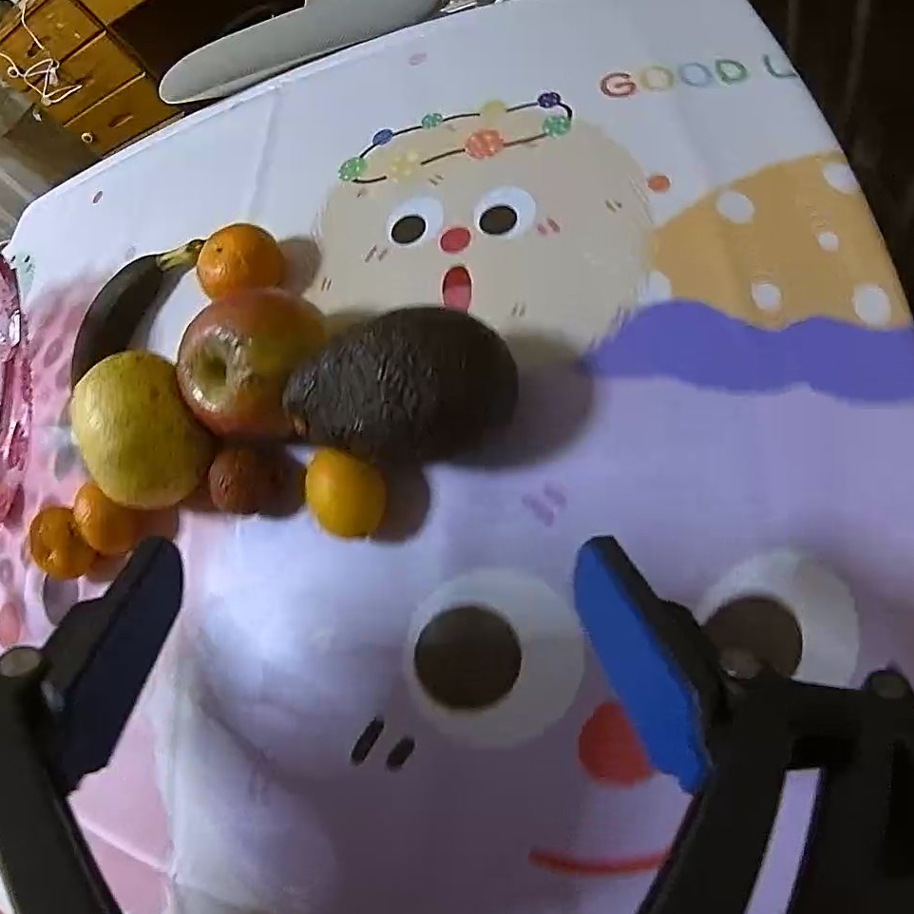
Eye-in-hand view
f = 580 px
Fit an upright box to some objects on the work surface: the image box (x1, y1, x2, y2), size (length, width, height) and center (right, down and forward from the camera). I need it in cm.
dark avocado: [283, 306, 519, 465], [7.8, 4.4, 5.5], [-1.5, -1.7, 20.8] cm

